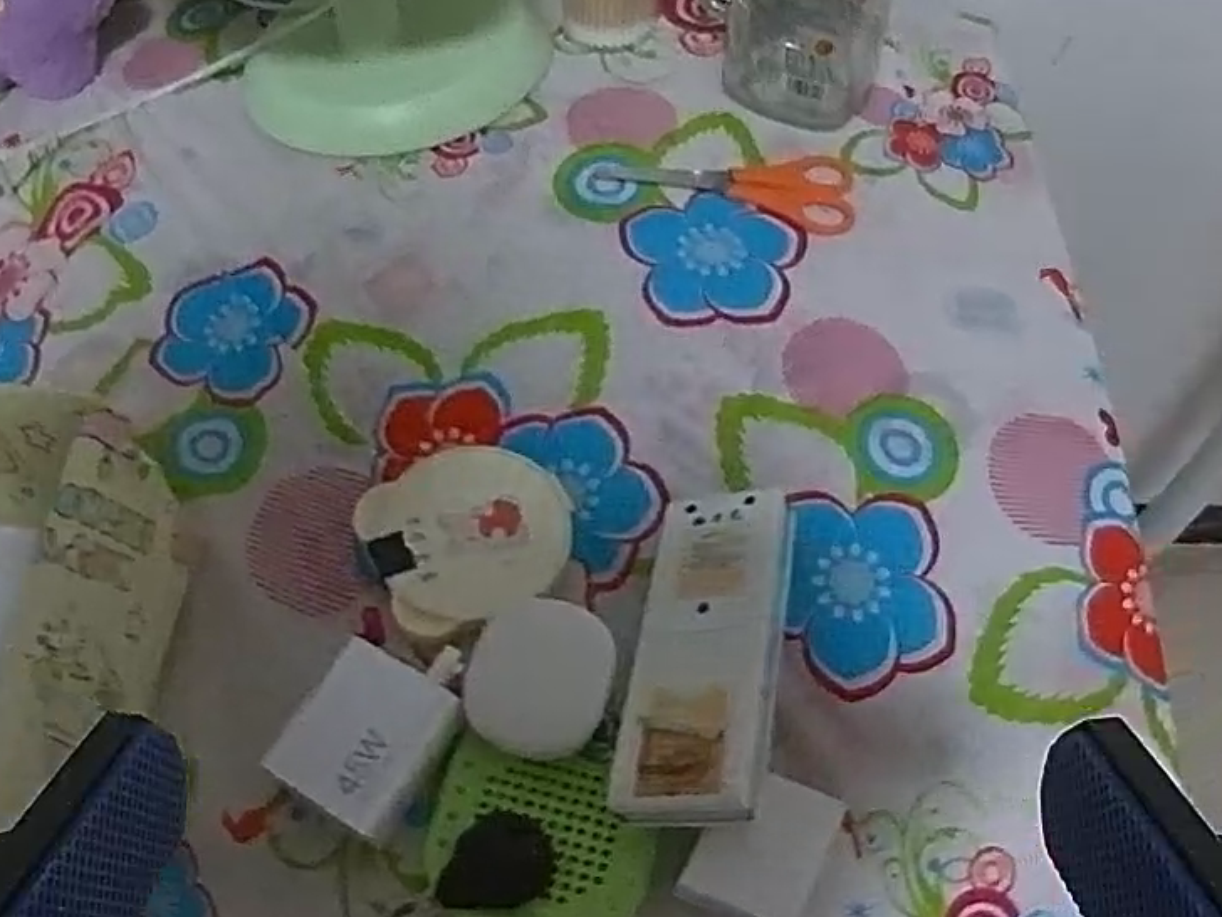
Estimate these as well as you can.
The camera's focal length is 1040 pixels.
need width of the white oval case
Just about 0.050 metres.

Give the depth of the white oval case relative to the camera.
Estimated at 0.329 metres.

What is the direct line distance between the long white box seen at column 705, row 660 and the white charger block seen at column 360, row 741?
Looks like 0.113 metres.

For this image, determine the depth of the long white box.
Its depth is about 0.320 metres.

